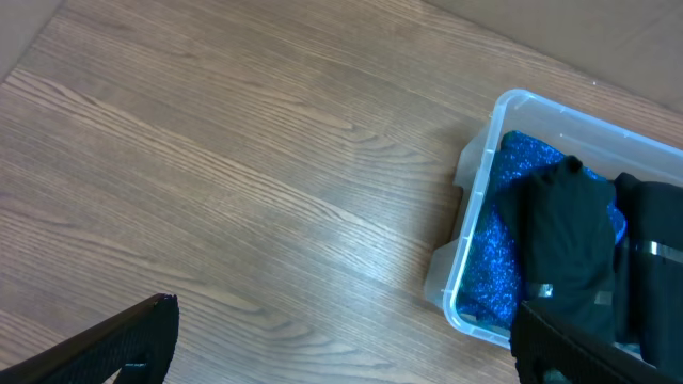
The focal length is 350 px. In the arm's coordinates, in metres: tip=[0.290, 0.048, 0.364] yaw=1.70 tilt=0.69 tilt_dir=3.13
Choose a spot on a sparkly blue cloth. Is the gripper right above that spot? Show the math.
Sparkly blue cloth: at (489, 293)
Where the gripper would land: (308, 283)
Error right in the image ≈ 0.184 m
Error up in the image ≈ -0.007 m
Image right, in the arm's axes = (cos(yaw), sin(yaw)) = (cos(1.70), sin(1.70)) = (-0.129, 0.992)
Image up, in the arm's axes = (-sin(yaw), cos(yaw)) = (-0.992, -0.129)
Move = error right × image right + error up × image up = 0.184 × (-0.129, 0.992) + (-0.007) × (-0.992, -0.129) = (-0.017, 0.183) m
Goal = tip + move = (0.290, 0.048) + (-0.017, 0.183) = (0.273, 0.231) m
Length of the move = √((-0.017)² + 0.183²) = 0.184 m
Lined up (within 0.02 m)? 0.184 ≥ 0.02, so no
